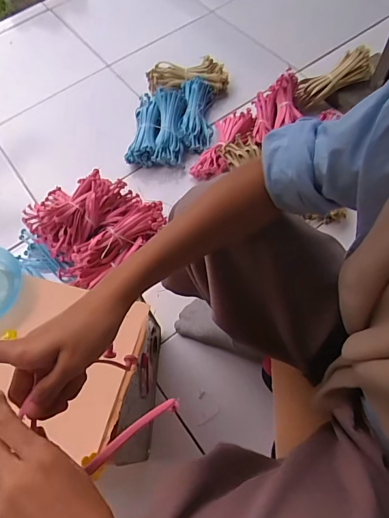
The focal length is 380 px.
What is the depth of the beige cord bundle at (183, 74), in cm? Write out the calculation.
Endpoints: (146, 73), (228, 75)
Real size ≈ 22.3 cm
Apparent size = √((228 − 146)² + (75 − 73)²) = 82 px
Depth = focal length × real size ÷ apparent size = 380 × 22.3 ÷ 82 = 103.3 cm
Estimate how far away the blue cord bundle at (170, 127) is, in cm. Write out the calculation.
Endpoints: (171, 88), (168, 166)
Real size ≈ 19.4 cm
Apparent size = √((171 − 168)² + (166 − 88)²) = 78 px
Depth = focal length × real size ÷ apparent size = 380 × 19.4 ÷ 78 = 94.5 cm
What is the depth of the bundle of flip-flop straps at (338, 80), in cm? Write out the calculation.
Endpoints: (295, 97), (372, 58)
Real size ≈ 21.3 cm
Apparent size = √((372 − 295)² + (97 − 58)²) = 86 px
Depth = focal length × real size ÷ apparent size = 380 × 21.3 ÷ 86 = 94.1 cm
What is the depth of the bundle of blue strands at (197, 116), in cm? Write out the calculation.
Endpoints: (197, 77), (197, 154)
Real size ≈ 19.6 cm
Apparent size = 154 − 77 = 77 px
Depth = focal length × real size ÷ apparent size = 380 × 19.6 ÷ 77 = 96.7 cm
